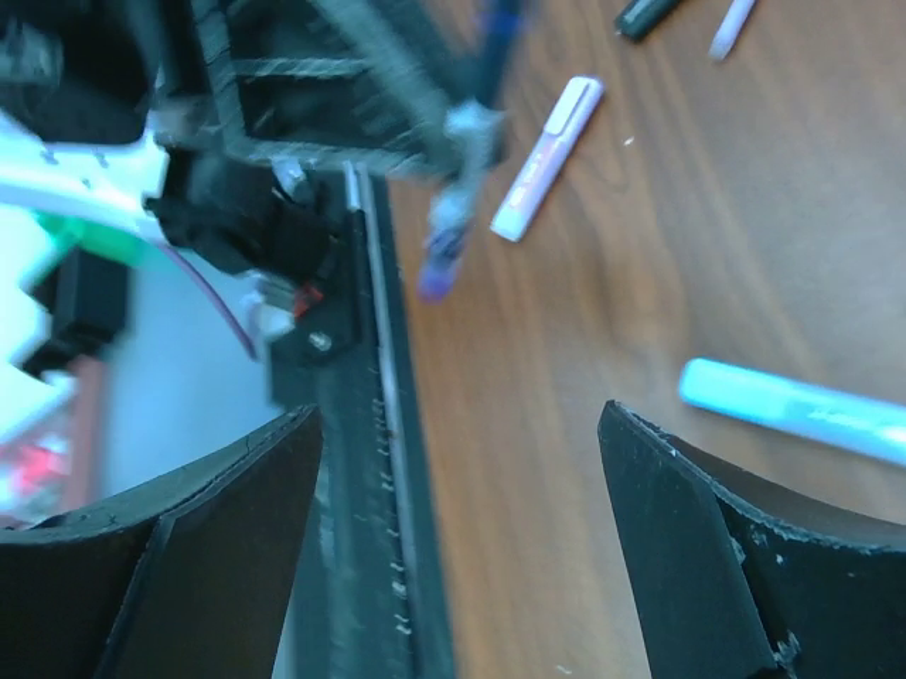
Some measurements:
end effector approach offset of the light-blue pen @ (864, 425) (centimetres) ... 4.1
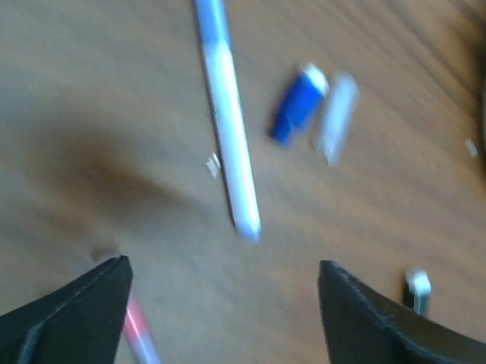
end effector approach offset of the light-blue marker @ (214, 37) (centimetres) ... 9.6
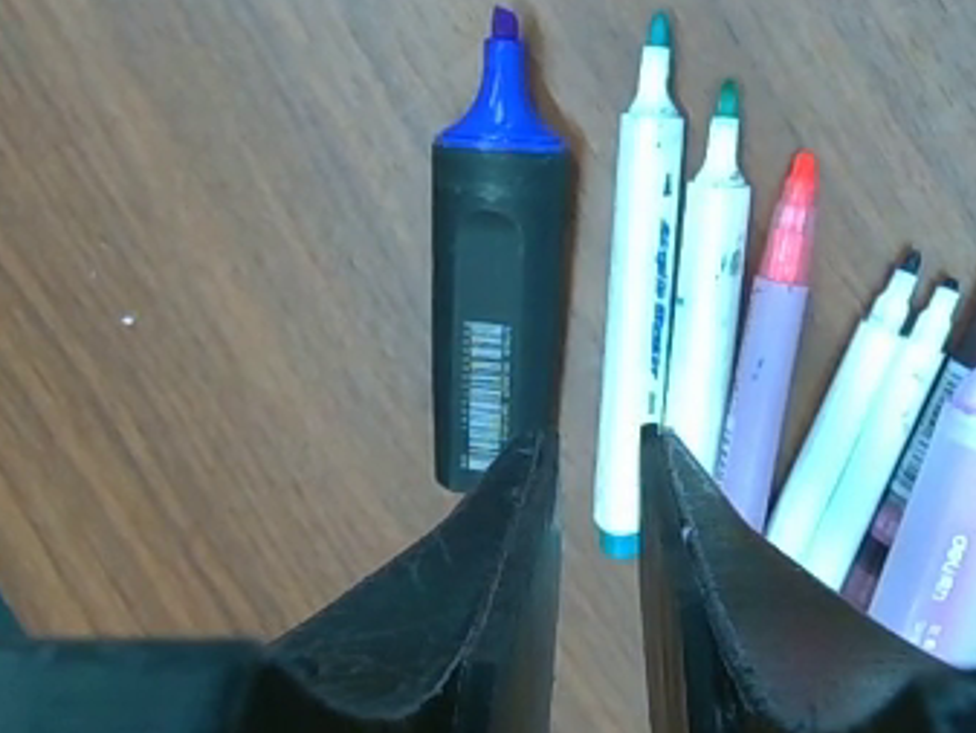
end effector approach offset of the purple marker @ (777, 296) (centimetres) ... 6.4
